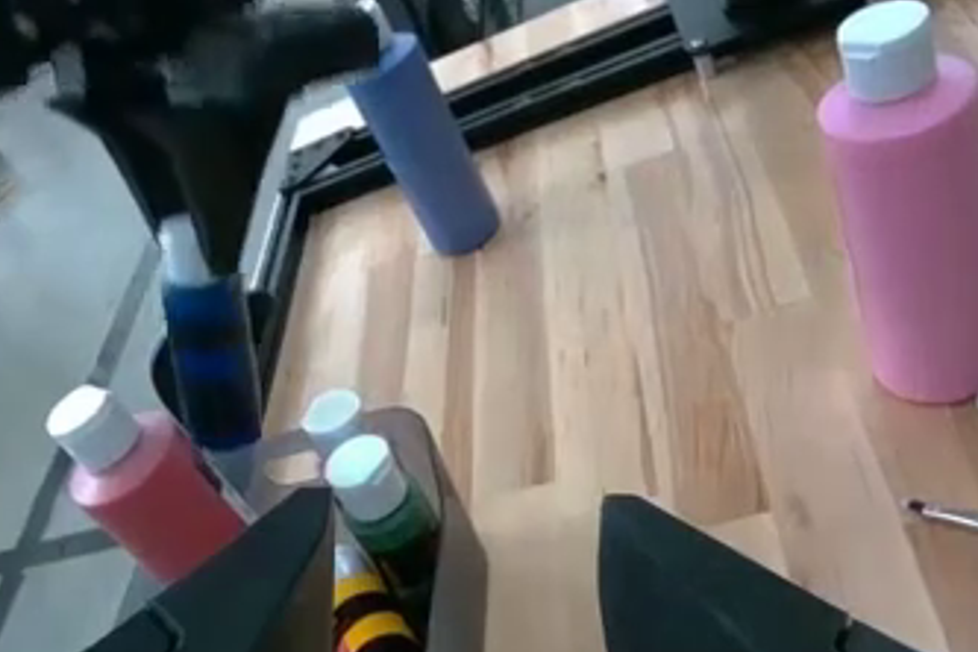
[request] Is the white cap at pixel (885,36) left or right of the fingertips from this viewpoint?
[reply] Right
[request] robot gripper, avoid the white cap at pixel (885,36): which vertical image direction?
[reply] Down
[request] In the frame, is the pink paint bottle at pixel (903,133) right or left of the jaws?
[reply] Right
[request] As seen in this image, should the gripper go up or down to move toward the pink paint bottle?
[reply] Up
